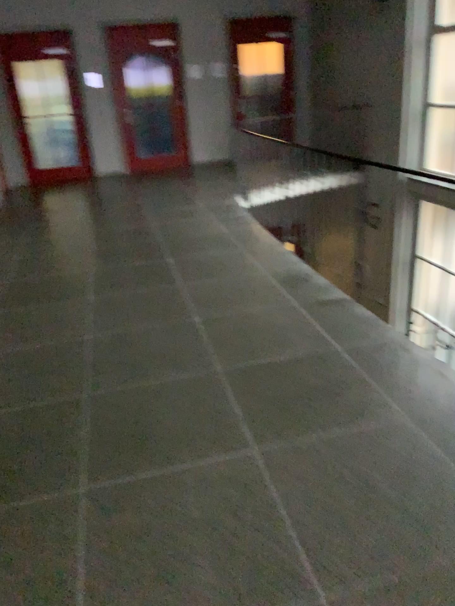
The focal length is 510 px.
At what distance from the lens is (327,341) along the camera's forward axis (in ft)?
9.55

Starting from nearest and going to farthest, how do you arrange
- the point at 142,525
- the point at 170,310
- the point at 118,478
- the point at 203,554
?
the point at 203,554 → the point at 142,525 → the point at 118,478 → the point at 170,310

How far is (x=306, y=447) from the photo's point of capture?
206cm

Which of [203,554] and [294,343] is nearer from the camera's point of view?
[203,554]

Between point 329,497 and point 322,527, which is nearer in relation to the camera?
point 322,527

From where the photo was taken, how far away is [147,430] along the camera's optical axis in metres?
2.23

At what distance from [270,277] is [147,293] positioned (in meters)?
0.95

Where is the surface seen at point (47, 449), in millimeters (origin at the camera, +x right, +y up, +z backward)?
(-765, -656, -2160)

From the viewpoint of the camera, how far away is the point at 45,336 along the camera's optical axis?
127 inches

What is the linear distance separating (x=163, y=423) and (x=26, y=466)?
0.59 m

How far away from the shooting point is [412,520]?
1.68 m

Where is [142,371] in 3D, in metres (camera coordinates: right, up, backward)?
(-0.45, -0.40, -2.71)

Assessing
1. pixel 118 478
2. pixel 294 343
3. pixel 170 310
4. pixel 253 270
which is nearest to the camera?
pixel 118 478

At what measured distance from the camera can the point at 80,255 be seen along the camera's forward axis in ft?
15.5

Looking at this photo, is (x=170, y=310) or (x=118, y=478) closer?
(x=118, y=478)

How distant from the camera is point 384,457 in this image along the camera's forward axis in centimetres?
198

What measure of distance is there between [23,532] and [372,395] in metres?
1.56

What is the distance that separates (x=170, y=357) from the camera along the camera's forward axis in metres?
2.84

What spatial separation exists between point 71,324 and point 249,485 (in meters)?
1.91

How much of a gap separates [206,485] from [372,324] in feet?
5.24

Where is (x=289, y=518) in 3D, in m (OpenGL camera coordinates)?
(0.21, -0.76, -1.73)

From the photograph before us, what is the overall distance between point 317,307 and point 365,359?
2.38ft

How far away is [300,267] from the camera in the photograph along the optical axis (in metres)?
4.08
